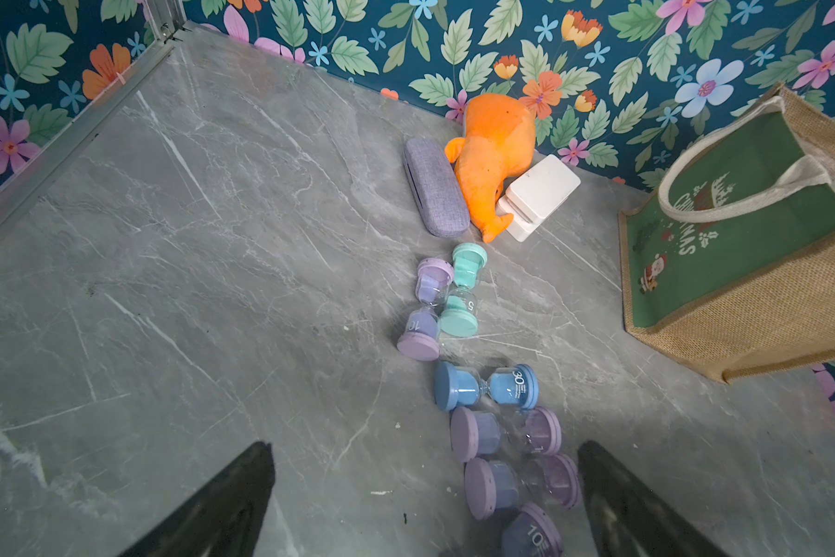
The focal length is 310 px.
[INFO] left or right the canvas bag at (x=752, y=251): Right
[INFO] the canvas bag at (x=752, y=251) distance from viewpoint: 33 cm
